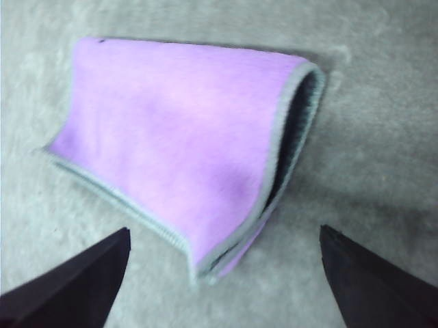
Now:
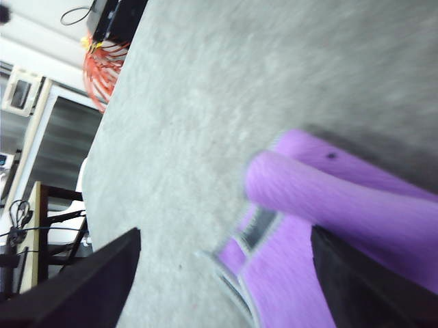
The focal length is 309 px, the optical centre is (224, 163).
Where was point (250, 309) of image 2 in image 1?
[81, 172]
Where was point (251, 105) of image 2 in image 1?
[68, 44]
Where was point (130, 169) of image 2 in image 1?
out of view
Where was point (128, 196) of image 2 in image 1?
out of view
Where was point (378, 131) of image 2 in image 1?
[133, 23]
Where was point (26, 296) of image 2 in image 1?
on the gripper
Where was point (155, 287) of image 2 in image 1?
[23, 224]
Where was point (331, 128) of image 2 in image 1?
[112, 33]
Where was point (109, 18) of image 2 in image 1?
out of view
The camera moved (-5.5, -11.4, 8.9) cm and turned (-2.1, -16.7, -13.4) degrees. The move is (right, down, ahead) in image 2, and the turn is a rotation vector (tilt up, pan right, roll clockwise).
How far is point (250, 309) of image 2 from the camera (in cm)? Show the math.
Same point in image 1: (81, 172)
Lens distortion: small
With the camera's turn undone = (81, 172) rotated by (2.1, 16.7, 13.4) degrees = (182, 140)
Parallax in y = 140 - 309 = -169 px
Pixels from centre = 140 - 163 = -23 px
Depth = (focal length · move down - pixels from centre · move ahead) / parallax = (309 · (-11.4) - (-23) · 8.9) / (-169) = (-3522.6 - (-204.7)) / (-169) = -3317.9 / (-169) = 19.6 cm
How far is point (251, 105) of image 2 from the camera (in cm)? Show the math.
Same point in image 1: (68, 44)
Lens distortion: small
With the camera's turn undone = (68, 44) rotated by (2.1, 16.7, 13.4) degrees = (197, 20)
Parallax in y = 20 - 105 = -85 px
Pixels from centre = 20 - 163 = -143 px
Depth = (focal length · move down - pixels from centre · move ahead) / parallax = (309 · (-11.4) - (-143) · 8.9) / (-85) = (-3522.6 - (-1272.7)) / (-85) = -2249.9 / (-85) = 26.5 cm
